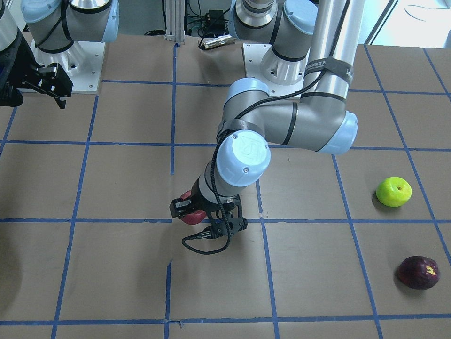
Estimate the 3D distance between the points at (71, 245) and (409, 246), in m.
0.862
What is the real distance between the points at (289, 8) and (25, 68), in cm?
75.0
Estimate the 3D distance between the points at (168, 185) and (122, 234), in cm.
18.0
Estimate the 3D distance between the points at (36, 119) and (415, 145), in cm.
116.5
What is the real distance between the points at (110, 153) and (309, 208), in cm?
58.0
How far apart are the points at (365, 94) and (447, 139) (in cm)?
28.3
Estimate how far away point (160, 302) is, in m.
0.755
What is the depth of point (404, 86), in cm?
114.2
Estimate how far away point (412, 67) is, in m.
1.193
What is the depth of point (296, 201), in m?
0.899
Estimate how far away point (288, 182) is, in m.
0.926
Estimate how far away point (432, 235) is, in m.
0.866
